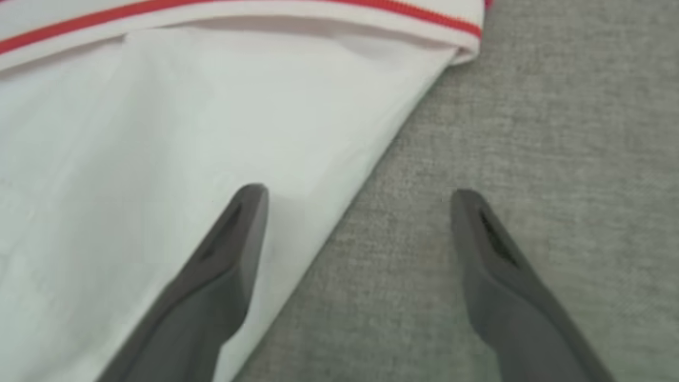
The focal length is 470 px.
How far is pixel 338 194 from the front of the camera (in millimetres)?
111

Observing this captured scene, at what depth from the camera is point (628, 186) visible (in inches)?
3.91

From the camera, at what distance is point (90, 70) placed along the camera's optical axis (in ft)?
0.453

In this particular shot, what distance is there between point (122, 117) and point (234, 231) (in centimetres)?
6.0

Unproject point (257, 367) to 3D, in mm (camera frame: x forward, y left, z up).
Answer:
(103, 17, -38)

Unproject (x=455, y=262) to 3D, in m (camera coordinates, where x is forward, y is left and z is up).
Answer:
(0.101, -0.025, -0.015)

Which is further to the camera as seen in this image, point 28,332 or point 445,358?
point 28,332

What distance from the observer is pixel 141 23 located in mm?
134

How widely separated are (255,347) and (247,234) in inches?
1.12

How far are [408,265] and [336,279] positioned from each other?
0.016 m

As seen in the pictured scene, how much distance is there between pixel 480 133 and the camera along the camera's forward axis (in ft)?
0.361

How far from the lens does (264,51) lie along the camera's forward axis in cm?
13.0

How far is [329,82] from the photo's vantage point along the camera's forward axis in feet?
0.403

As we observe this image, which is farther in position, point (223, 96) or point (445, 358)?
point (223, 96)

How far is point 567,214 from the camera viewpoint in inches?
3.94

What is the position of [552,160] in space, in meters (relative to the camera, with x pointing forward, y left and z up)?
(0.105, -0.049, 0.007)

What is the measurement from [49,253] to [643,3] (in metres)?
0.165

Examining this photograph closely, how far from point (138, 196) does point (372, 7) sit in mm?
77

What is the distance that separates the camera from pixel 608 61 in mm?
111
